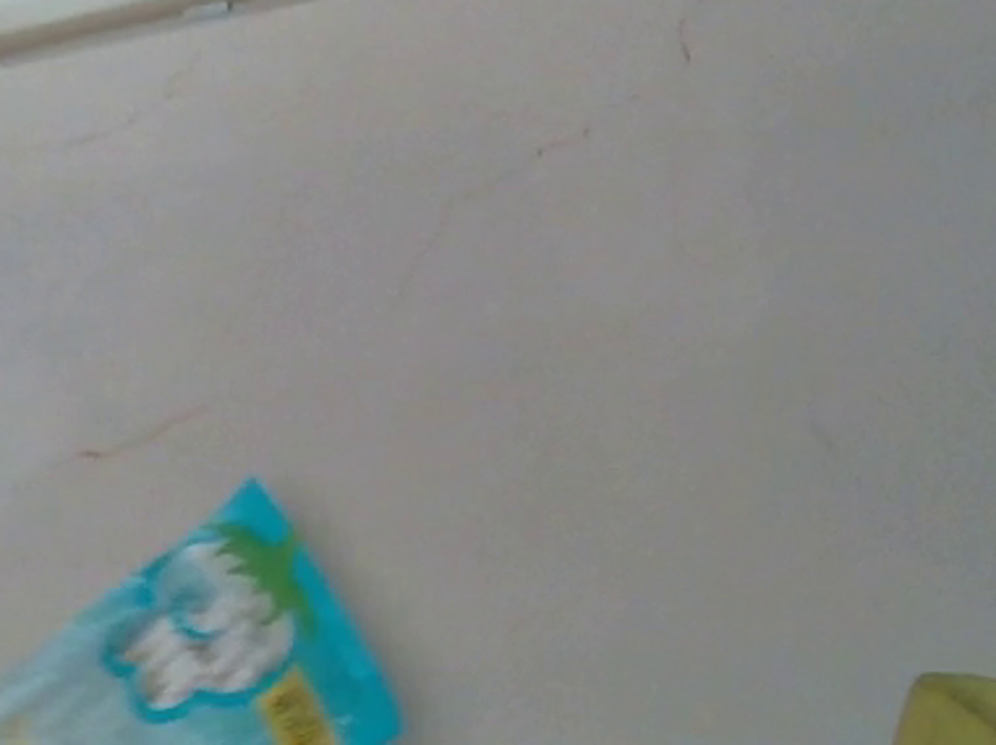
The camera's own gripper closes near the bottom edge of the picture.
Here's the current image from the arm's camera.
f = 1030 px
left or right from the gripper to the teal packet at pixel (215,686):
Left
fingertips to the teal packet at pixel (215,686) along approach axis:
12.6 centimeters
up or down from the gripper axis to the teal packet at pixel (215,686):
Down
